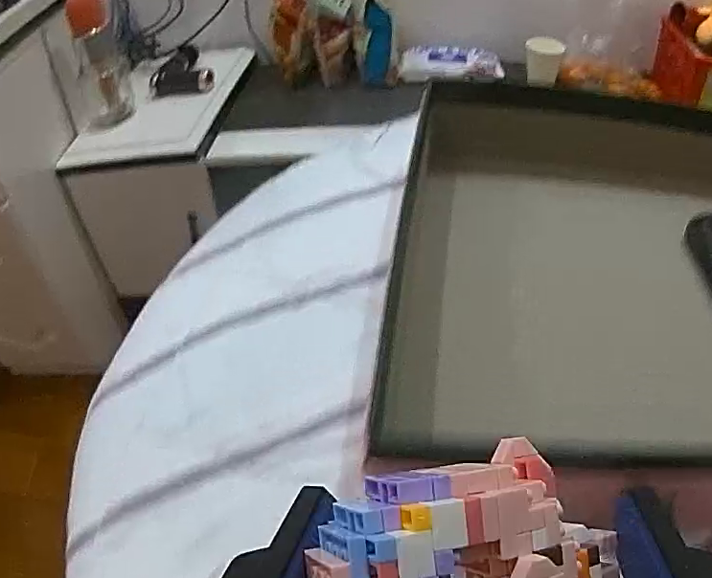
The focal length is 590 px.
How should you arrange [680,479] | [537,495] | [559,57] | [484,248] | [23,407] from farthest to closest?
[23,407]
[559,57]
[484,248]
[680,479]
[537,495]

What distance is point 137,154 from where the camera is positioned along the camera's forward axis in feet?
3.12

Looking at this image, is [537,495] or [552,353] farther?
[552,353]

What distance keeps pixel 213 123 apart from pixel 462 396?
889 mm

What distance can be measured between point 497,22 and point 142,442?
109.6 cm

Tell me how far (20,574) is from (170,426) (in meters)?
0.99

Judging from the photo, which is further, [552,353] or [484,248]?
[484,248]

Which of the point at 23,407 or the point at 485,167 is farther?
the point at 23,407

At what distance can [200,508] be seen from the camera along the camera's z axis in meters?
0.22

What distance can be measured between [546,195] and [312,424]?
19.1cm

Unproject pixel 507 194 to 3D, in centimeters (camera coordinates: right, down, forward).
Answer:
(8.6, -5.6, 33.1)

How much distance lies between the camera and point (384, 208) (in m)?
0.34

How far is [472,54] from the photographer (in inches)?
43.52

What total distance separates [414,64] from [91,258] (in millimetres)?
740

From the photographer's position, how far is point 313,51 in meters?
1.08

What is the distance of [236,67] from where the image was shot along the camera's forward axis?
3.685 ft

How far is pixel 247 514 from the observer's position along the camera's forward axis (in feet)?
0.71

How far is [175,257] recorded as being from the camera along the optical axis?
1.13 meters

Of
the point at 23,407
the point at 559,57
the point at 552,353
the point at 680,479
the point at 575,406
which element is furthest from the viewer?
the point at 23,407

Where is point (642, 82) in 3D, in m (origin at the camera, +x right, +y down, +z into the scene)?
(0.557, -0.434, 1.044)

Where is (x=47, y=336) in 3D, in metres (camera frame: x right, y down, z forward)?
(-0.648, 0.081, 1.108)

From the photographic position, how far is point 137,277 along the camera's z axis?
1.18 m

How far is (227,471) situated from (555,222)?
21.4 cm
